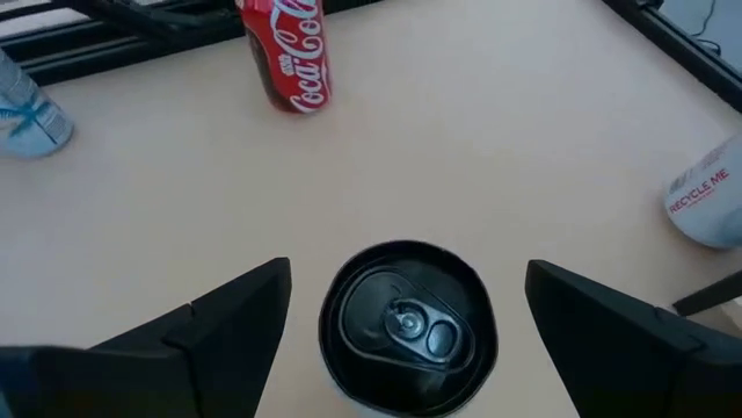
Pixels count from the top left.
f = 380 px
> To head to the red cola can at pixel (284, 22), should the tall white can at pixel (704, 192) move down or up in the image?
up
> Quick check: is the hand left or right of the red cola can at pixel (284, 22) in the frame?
right
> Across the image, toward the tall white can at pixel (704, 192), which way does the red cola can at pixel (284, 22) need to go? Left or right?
right
